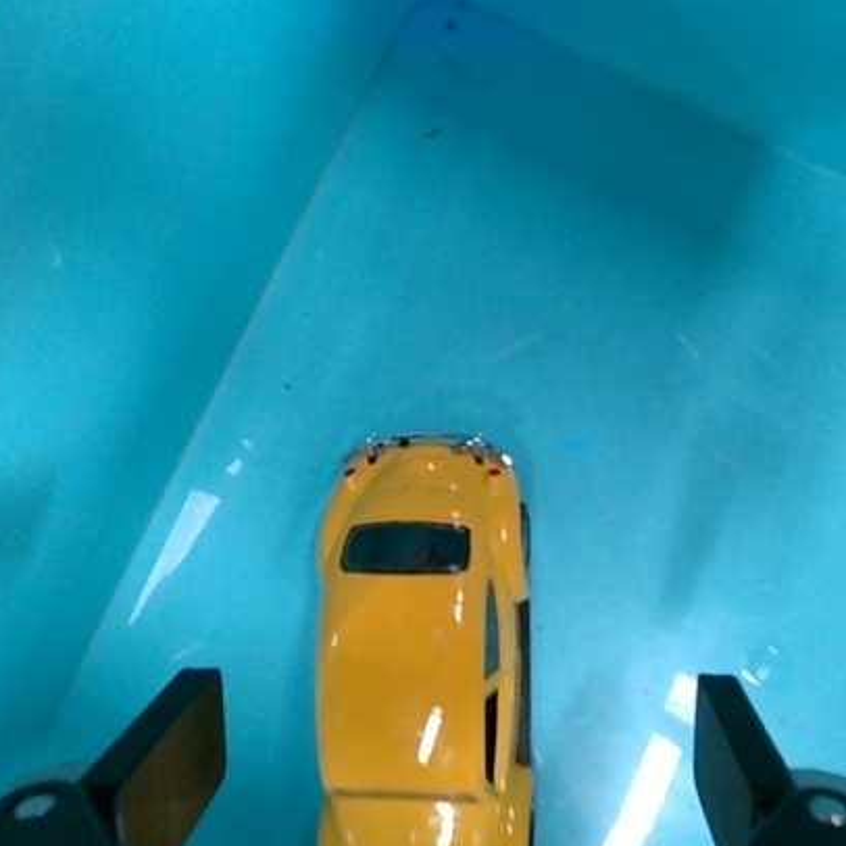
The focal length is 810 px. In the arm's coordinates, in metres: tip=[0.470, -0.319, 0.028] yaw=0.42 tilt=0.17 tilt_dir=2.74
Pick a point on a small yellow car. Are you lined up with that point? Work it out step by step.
Small yellow car: at (424, 744)
Where the gripper would land: (466, 692)
Error right in the picture ≈ -0.009 m
Error up in the picture ≈ -0.009 m
Picture right, in the arm's axes = (cos(yaw), sin(yaw)) = (cos(0.42), sin(0.42)) = (0.913, 0.408)
Picture up, in the arm's axes = (-sin(yaw), cos(yaw)) = (-0.408, 0.913)
Move = error right * picture right + error up * picture up = -0.009 * (0.913, 0.408) + (-0.009) * (-0.408, 0.913) = (-0.005, -0.012) m
Target = tip + move = (0.470, -0.319) + (-0.005, -0.012) = (0.465, -0.331) m
Distance to move = sqrt((-0.005)^2 + (-0.012)^2) = 0.013 m
Lined up (within 0.02 m)? 0.013 < 0.02, so yes
